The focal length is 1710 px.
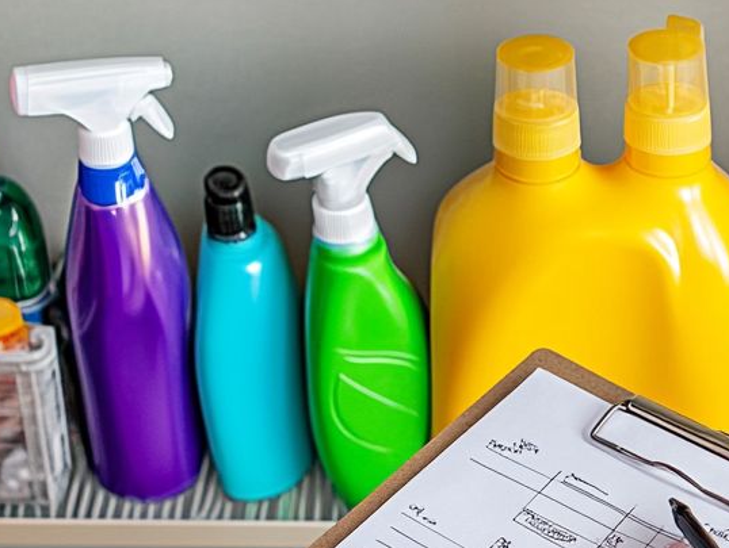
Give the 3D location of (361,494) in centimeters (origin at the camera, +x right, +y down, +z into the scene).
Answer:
(0, 14, 109)

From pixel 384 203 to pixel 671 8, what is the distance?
0.76 ft

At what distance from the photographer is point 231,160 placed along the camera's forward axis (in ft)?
3.72

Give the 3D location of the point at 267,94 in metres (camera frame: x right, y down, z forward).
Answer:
(-0.06, -0.12, 1.11)

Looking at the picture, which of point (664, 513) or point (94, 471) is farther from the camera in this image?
point (94, 471)

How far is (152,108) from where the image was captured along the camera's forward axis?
1.01m

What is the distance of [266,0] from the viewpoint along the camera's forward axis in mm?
1077

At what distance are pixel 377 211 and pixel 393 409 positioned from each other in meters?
0.15

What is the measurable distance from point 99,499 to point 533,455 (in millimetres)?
397

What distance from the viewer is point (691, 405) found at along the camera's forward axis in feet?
3.29

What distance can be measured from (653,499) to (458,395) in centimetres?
27

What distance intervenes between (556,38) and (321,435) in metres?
0.29

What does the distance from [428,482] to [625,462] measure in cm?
9

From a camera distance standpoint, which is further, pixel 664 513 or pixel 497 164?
pixel 497 164

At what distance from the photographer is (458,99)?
3.60 feet

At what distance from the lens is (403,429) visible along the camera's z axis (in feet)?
3.52

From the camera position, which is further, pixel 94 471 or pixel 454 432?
pixel 94 471

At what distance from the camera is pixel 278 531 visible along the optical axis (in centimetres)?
109

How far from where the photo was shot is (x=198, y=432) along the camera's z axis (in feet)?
3.66

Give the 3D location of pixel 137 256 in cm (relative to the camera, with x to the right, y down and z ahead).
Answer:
(-13, -1, 102)

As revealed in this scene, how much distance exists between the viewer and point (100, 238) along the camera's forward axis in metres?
1.02
